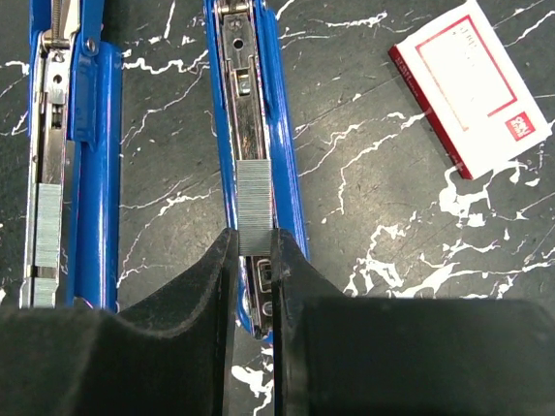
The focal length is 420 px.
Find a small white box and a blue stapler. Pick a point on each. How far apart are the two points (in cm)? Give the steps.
Small white box: pixel (452, 61), depth ≈ 17.9 cm
Blue stapler: pixel (76, 64), depth ≈ 17.2 cm
Gap in the image plane ≈ 15.8 cm
Depth gap = 17.9 − 17.2 = 0.7 cm
Total distance = √(gap in the image plane² + depth gap²) = √(15.8² + 0.7²) = 15.8 cm
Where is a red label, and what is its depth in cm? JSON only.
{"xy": [520, 125], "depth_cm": 17.9}
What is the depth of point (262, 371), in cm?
20.3
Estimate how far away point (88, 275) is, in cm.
19.4
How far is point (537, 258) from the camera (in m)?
0.192
